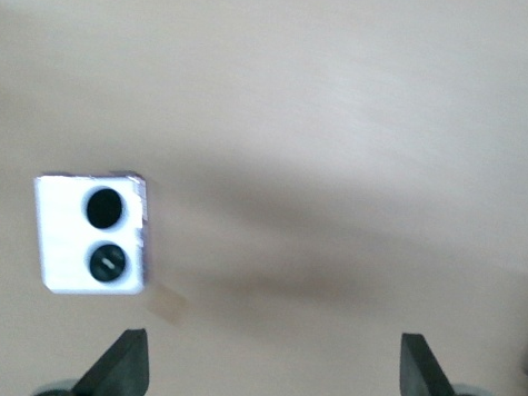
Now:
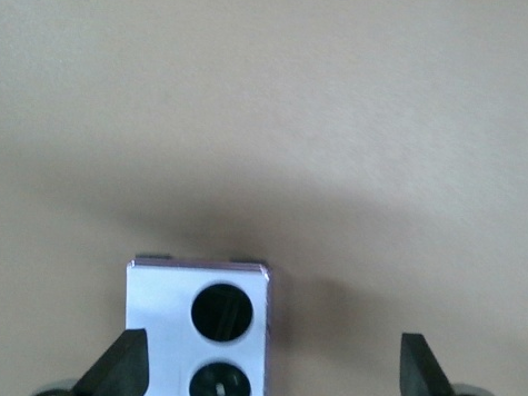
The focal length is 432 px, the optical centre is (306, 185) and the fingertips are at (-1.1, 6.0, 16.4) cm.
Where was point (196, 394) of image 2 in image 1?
[91, 266]
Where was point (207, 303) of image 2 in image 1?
[94, 202]
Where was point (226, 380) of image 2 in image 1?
[111, 256]
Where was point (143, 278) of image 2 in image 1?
[47, 186]
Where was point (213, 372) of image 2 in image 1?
[102, 250]
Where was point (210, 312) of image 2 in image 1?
[98, 207]
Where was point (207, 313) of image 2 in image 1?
[96, 208]
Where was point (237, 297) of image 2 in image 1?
[116, 196]
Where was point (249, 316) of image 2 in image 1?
[125, 210]
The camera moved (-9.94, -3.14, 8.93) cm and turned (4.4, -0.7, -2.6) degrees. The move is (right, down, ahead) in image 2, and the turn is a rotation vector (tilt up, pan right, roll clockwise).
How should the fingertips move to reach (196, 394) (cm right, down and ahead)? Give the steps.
Match in image 1: (91, 266)
Lens distortion: small
Without the rotation = (91, 266) rotated by (-4.4, 0.7, 2.6) degrees = (90, 290)
Parallax in x = 90 - 196 = -106 px
Pixels from centre = 90 - 306 = -216 px
Depth = (focal length × move right - pixels from centre × move ahead) / parallax = (432 × (-9.94) - (-216) × 8.93) / (-106) = (-4294.08 - (-1928.88)) / (-106) = -2365.2 / (-106) = 22.3 cm
Right of the camera = (x - centre x) × depth / focal length = (196 - 306) × 22.3 / 432 = -5.7 cm
Down from the camera = (y - centre y) × depth / focal length = (394 - 185) × 22.3 / 432 = 10.8 cm
From the fingertips = (right, down, depth) - fingertips = (-5.7, 10.8, 22.3) - (-1.1, 6.0, 16.4) = (-4.6, 4.8, 5.9) cm
If I closed now, would that point be between the fingertips? no
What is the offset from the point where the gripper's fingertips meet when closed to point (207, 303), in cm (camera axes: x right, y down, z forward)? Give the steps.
Match in image 1: (94, 202)
Lens distortion: small
Without the rotation = (94, 202) rotated by (-4.4, 0.7, 2.6) degrees = (98, 226)
Parallax in x = 98 - 207 = -109 px
Pixels from centre = 98 - 306 = -208 px
Depth = (focal length × move right - pixels from centre × move ahead) / parallax = (432 × (-9.94) - (-208) × 8.93) / (-109) = (-4294.08 - (-1857.44)) / (-109) = -2436.64 / (-109) = 22.4 cm
Right of the camera = (x - centre x) × depth / focal length = (207 - 306) × 22.4 / 432 = -5.1 cm
Down from the camera = (y - centre y) × depth / focal length = (303 - 185) × 22.4 / 432 = 6.1 cm
From the fingertips = (right, down, depth) - fingertips = (-5.1, 6.1, 22.4) - (-1.1, 6.0, 16.4) = (-4.0, 0.1, 6.0) cm
If I closed now, would that point be between the fingertips? no
